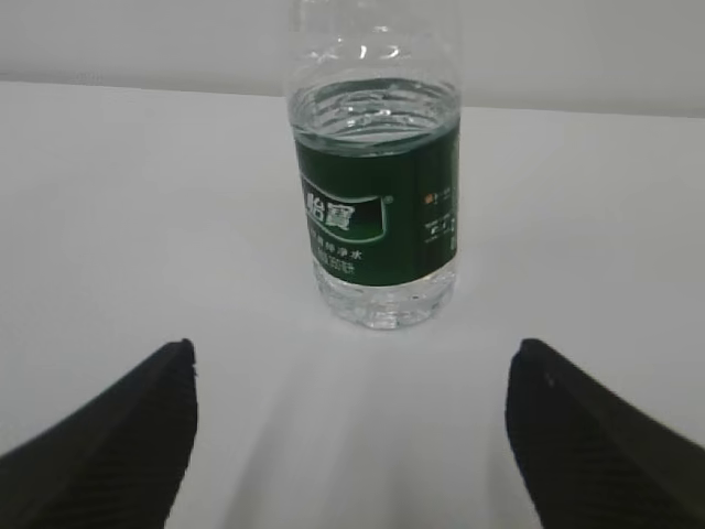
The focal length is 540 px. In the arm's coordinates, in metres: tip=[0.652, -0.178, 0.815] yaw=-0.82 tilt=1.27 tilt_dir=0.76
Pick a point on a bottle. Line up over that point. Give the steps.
Bottle: pixel (372, 83)
Spot straight below the gripper: (353, 493)
Error right in the image ≈ 0.008 m
Error up in the image ≈ 0.087 m
Image right, in the arm's axes = (cos(yaw), sin(yaw)) = (cos(-0.82), sin(-0.82)) = (0.682, -0.731)
Image up, in the arm's axes = (-sin(yaw), cos(yaw)) = (0.731, 0.682)
Move = error right × image right + error up × image up = 0.008 × (0.682, -0.731) + 0.087 × (0.731, 0.682) = (0.069, 0.053) m
New position = tip + move = (0.652, -0.178) + (0.069, 0.053) = (0.721, -0.125) m
Length of the move = √(0.069² + 0.053²) = 0.087 m
Lined up before moving (within 0.02 m)? 0.087 ≥ 0.02, so no
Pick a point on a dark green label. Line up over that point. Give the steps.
Dark green label: pixel (382, 212)
Spot straight below the gripper: (353, 493)
Error right in the image ≈ 0.012 m
Error up in the image ≈ 0.071 m
Image right, in the arm's axes = (cos(yaw), sin(yaw)) = (cos(-0.82), sin(-0.82)) = (0.682, -0.731)
Image up, in the arm's axes = (-sin(yaw), cos(yaw)) = (0.731, 0.682)
Move = error right × image right + error up × image up = 0.012 × (0.682, -0.731) + 0.071 × (0.731, 0.682) = (0.060, 0.040) m
New position = tip + move = (0.652, -0.178) + (0.060, 0.040) = (0.712, -0.138) m
Length of the move = √(0.060² + 0.040²) = 0.072 m
Lined up before moving (within 0.02 m)? 0.072 ≥ 0.02, so no
